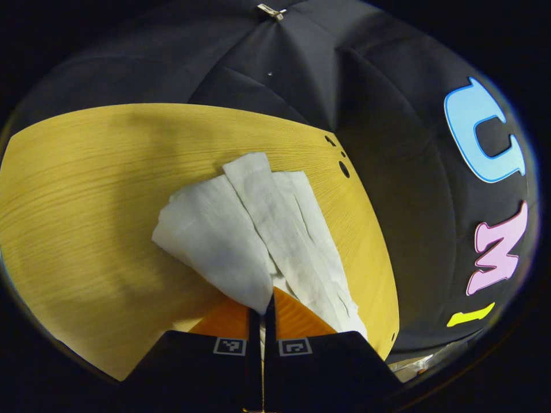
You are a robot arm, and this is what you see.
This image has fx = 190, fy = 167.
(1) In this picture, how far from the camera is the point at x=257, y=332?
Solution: Approximately 6.6 centimetres.
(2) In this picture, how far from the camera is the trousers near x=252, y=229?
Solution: Approximately 14.6 centimetres.
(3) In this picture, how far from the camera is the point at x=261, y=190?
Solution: Approximately 17.4 centimetres.
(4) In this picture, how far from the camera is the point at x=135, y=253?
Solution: Approximately 7.9 centimetres.
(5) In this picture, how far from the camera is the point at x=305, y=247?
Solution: Approximately 19.1 centimetres.
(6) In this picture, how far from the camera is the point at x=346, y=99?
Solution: Approximately 48.6 centimetres.
